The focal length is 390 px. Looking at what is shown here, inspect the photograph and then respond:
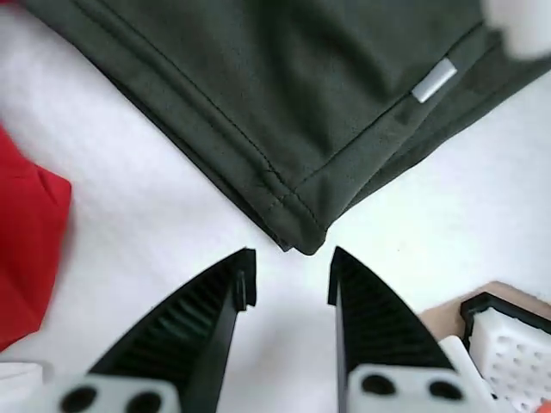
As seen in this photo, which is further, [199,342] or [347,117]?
[347,117]

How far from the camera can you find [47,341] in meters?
0.213

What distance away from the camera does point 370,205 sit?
0.181m

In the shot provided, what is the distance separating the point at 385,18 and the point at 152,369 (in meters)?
0.141

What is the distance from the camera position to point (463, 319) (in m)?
0.204

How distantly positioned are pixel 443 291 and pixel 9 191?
20.3cm

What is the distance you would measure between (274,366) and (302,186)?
10.9cm

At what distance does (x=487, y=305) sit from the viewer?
19.7 cm

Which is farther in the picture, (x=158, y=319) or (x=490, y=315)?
(x=490, y=315)

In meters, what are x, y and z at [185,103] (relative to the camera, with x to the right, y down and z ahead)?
(-0.038, -0.043, 0.162)

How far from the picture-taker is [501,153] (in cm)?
17.1

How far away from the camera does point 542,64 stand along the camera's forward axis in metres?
0.156

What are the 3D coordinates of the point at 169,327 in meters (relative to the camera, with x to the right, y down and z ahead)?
(-0.026, 0.029, 0.094)

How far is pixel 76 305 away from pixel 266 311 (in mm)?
99

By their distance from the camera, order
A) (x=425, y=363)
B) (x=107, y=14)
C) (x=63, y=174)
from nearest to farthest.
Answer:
1. (x=425, y=363)
2. (x=107, y=14)
3. (x=63, y=174)

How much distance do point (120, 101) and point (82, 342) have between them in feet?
0.442

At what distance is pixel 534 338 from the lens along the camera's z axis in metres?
0.188

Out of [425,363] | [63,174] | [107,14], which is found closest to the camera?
[425,363]

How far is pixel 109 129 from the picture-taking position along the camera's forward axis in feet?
0.554

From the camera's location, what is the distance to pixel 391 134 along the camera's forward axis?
16.3 centimetres

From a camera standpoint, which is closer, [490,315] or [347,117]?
[347,117]

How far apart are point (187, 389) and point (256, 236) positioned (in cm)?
11.3

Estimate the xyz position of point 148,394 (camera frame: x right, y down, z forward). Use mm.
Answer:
(-23, 35, 72)
